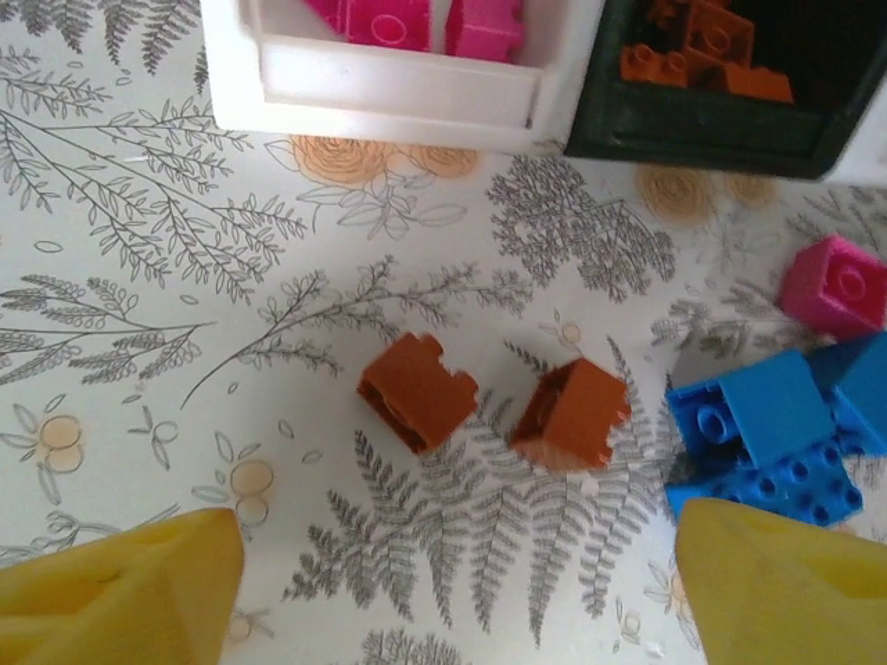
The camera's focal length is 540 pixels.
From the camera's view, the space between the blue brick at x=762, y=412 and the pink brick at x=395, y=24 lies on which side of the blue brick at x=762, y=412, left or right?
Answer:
left
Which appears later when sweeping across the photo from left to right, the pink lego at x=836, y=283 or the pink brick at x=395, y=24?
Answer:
the pink lego
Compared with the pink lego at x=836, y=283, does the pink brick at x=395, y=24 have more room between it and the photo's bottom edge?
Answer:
yes
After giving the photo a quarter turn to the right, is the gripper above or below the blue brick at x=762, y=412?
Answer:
above
